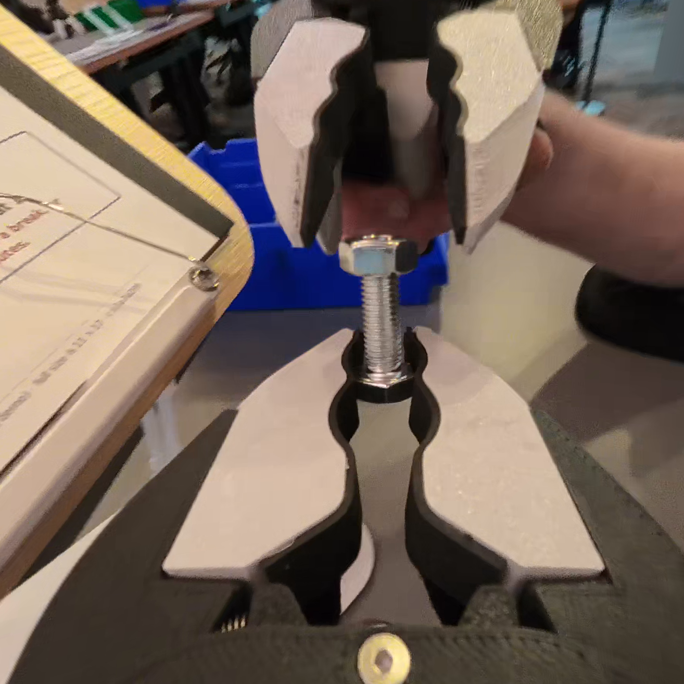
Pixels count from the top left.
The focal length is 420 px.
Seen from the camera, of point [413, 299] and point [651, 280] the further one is point [413, 299].
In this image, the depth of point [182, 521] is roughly 7.0 cm.
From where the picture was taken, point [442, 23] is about 13.3 cm away.
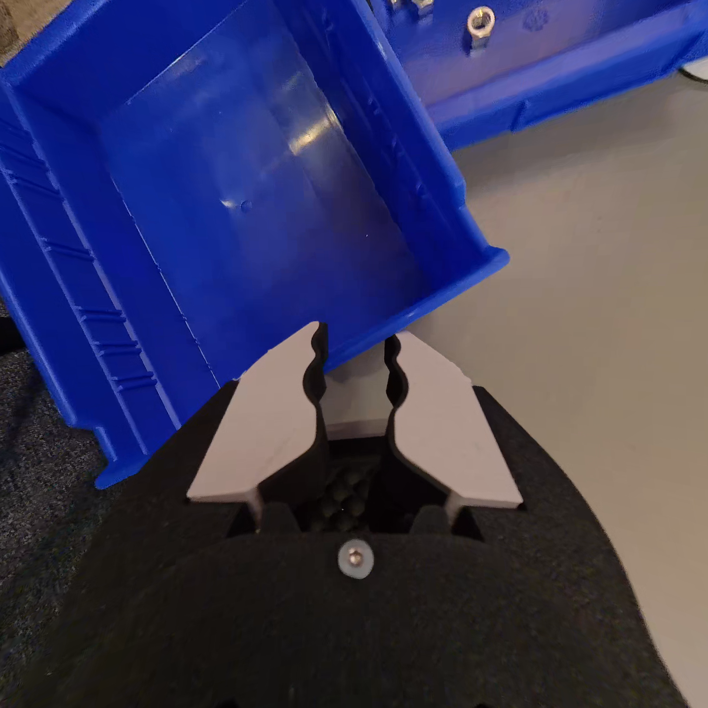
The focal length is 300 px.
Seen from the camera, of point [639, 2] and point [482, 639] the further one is point [639, 2].
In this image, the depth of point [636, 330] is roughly 19.1 cm.
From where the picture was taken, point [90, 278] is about 19.8 cm away.
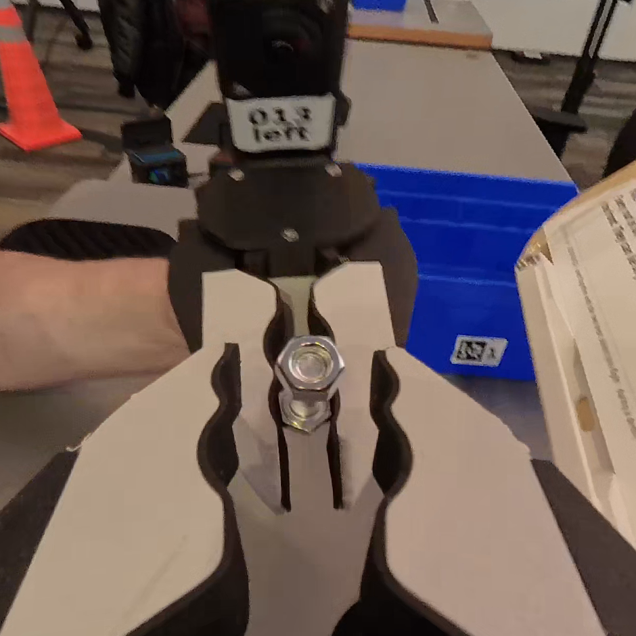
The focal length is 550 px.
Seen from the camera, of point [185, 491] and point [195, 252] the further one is point [195, 252].
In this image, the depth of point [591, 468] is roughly 19.2 cm.
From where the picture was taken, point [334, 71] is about 20.2 cm away.
